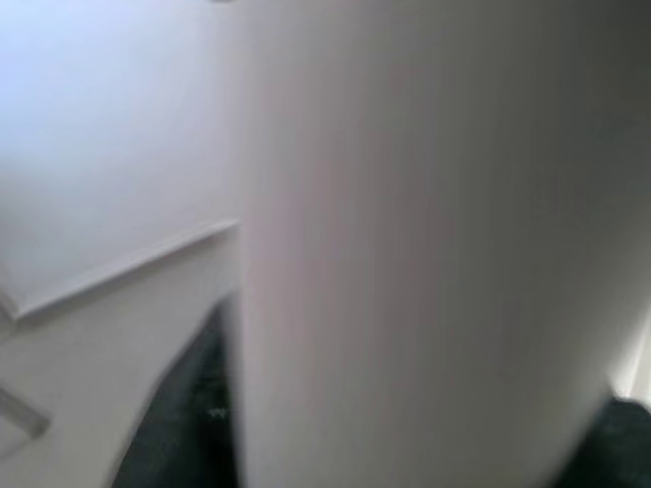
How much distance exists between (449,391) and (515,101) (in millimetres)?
57

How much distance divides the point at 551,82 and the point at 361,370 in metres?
0.067

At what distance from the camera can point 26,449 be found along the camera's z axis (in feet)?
2.692

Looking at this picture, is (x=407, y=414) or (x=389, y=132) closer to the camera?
(x=407, y=414)

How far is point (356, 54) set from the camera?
0.113m

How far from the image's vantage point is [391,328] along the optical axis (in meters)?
0.075

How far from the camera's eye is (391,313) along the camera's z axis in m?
0.078

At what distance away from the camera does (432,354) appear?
0.070 metres

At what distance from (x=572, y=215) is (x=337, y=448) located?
0.069m

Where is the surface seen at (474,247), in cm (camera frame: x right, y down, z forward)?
(3.2, 0.1, 9.1)

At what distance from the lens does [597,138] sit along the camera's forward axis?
8.9 centimetres

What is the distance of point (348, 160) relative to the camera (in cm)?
11.4

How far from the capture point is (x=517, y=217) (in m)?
0.086

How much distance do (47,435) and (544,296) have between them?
104.6 centimetres

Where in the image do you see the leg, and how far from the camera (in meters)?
(407, 203), 0.097 meters

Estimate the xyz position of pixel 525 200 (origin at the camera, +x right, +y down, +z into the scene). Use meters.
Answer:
(0.040, -0.009, 0.085)

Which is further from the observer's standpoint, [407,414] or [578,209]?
[578,209]
